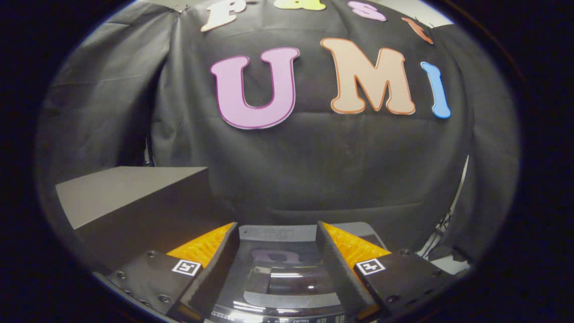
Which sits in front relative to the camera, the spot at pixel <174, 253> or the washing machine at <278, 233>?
the spot at pixel <174, 253>
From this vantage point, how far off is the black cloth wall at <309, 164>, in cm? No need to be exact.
55 centimetres
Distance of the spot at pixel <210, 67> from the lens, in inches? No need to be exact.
19 inches
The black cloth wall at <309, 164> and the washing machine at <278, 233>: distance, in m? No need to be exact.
0.27 metres
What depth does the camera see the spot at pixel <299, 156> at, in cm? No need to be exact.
54 centimetres
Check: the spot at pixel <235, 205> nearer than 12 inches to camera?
no
